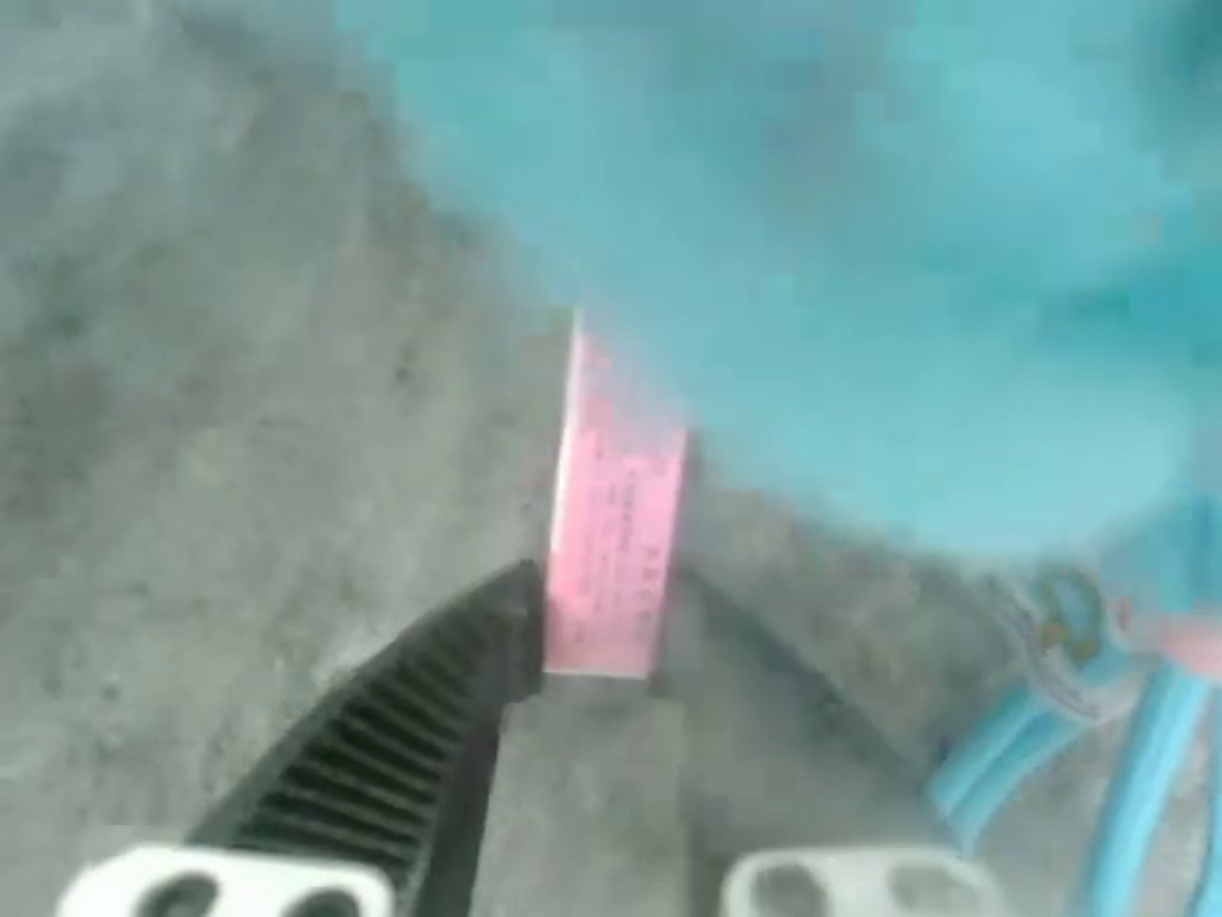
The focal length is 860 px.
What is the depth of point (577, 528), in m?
0.116
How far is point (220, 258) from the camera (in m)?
0.111
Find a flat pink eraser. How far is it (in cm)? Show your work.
Location: (615, 518)
Edge pixels: (598, 675), (631, 378)
Size in pixels = √((631 − 598)² + (675 − 378)²) = 299 px
Physical size ≈ 4.3 cm
Distance from the camera = focal length × physical size ÷ size in pixels = 860 × 4.3 ÷ 299 = 12.4 cm
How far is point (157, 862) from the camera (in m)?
0.072
